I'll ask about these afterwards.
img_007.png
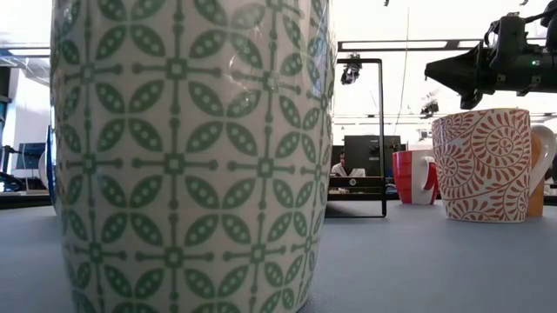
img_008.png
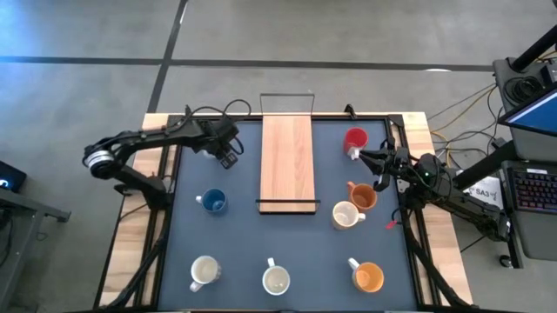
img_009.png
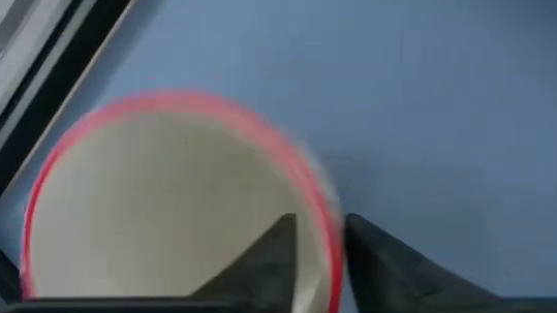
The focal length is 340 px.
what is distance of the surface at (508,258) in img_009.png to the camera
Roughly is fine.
15 centimeters

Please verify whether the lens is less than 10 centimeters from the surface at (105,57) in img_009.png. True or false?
false

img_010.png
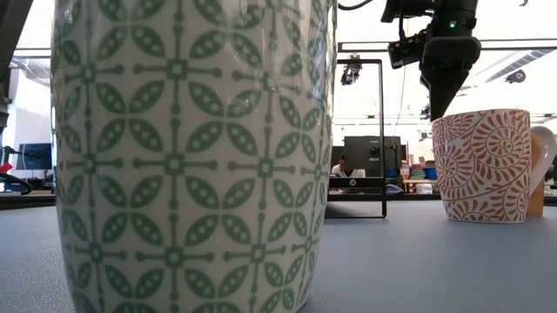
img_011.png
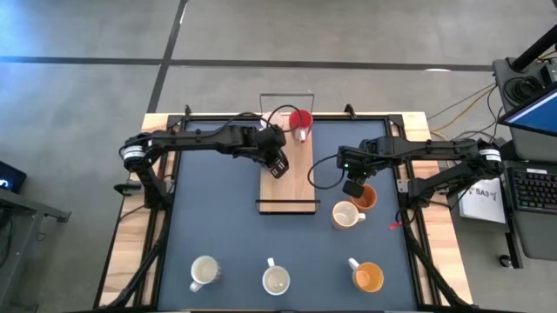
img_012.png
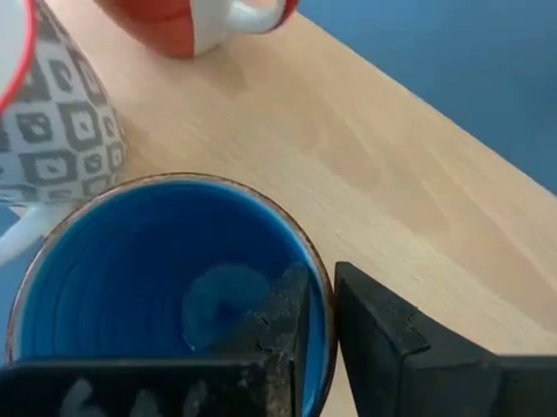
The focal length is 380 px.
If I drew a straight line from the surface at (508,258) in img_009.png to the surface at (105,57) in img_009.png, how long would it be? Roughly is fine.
25 centimeters

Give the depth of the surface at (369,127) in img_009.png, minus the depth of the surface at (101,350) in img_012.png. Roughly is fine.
5 centimeters

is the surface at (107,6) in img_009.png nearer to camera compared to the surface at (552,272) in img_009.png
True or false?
false

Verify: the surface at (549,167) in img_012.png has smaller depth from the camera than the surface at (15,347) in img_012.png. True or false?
false

